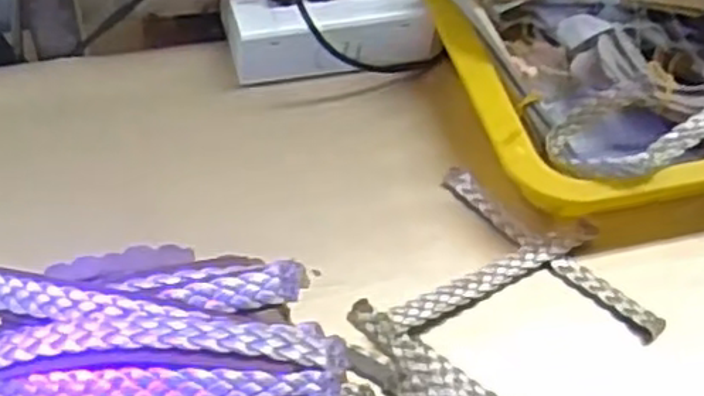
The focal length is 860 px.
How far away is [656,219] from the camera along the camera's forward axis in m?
0.477

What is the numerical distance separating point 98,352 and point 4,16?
1.081 feet

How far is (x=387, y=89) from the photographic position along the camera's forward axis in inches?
20.82

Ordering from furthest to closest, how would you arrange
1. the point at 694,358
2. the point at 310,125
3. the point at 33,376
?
the point at 310,125 → the point at 694,358 → the point at 33,376

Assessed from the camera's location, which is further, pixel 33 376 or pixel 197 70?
pixel 197 70

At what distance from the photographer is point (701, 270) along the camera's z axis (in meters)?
0.476

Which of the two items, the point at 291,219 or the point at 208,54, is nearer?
the point at 291,219

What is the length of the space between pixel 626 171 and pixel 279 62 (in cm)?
20.2

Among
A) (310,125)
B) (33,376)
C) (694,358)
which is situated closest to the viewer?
(33,376)

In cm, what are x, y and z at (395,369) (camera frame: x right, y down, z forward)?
(2.1, 8.2, 41.6)

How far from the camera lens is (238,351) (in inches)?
10.75

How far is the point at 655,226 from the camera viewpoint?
47.6 cm

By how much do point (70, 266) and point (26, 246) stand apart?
5.97 inches

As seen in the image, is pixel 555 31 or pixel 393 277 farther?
pixel 555 31

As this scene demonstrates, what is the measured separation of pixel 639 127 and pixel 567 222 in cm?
8.0

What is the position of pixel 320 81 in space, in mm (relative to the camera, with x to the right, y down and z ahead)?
(-20, -70, 530)

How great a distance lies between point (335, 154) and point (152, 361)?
252 millimetres

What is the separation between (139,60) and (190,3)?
0.062 metres

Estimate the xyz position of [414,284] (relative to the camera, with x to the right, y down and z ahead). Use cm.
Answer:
(3.1, 4.4, 44.1)

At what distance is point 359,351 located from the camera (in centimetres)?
42.2

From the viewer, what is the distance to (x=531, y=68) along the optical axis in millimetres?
531

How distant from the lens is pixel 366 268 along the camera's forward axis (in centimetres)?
45.2

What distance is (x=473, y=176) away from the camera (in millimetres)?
492
